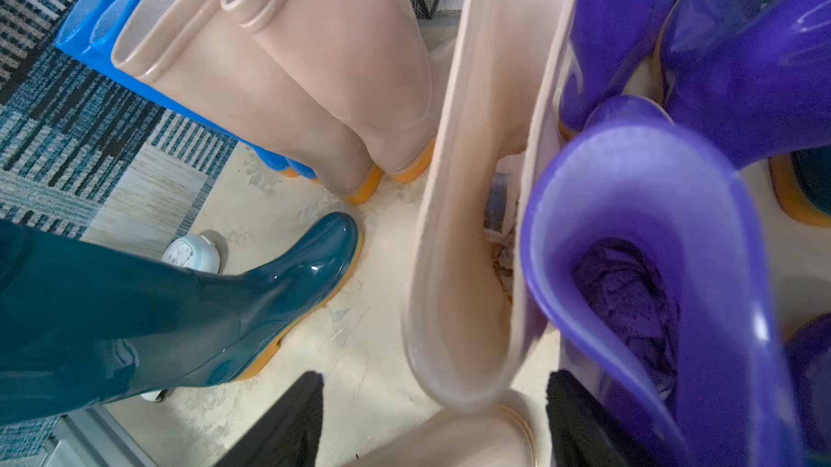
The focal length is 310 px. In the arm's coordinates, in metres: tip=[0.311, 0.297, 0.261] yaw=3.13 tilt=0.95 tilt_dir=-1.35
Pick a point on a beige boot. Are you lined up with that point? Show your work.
Beige boot: at (319, 0)
Where the gripper would land if it went straight down: (437, 393)
Offset right in the image ≈ -0.087 m
Offset up in the image ≈ 0.225 m
Image right, in the arm's axes = (cos(yaw), sin(yaw)) = (cos(3.13), sin(3.13)) = (-1.000, 0.012)
Image up, in the arm's axes = (-sin(yaw), cos(yaw)) = (-0.012, -1.000)
Move = offset right · image right + offset up · image up = -0.087 · (-1.000, 0.012) + 0.225 · (-0.012, -1.000) = (0.084, -0.226) m
New position = tip + move = (0.311, 0.297) + (0.084, -0.226) = (0.395, 0.071) m
Distance to move = √(0.084² + (-0.226)²) = 0.241 m
Lined up (within 0.02 m)? 0.241 ≥ 0.02, so no
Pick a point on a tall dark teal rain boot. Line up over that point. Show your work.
Tall dark teal rain boot: at (117, 325)
Where the gripper would land if it went straight down: (437, 393)
Offset right in the image ≈ -0.277 m
Offset up in the image ≈ 0.036 m
Image right, in the arm's axes = (cos(yaw), sin(yaw)) = (cos(3.13), sin(3.13)) = (-1.000, 0.012)
Image up, in the arm's axes = (-sin(yaw), cos(yaw)) = (-0.012, -1.000)
Move = offset right · image right + offset up · image up = -0.277 · (-1.000, 0.012) + 0.036 · (-0.012, -1.000) = (0.277, -0.039) m
New position = tip + move = (0.311, 0.297) + (0.277, -0.039) = (0.588, 0.258) m
Distance to move = √(0.277² + (-0.039)²) = 0.280 m
Lined up to begin with (within 0.02 m)? 0.280 ≥ 0.02, so no
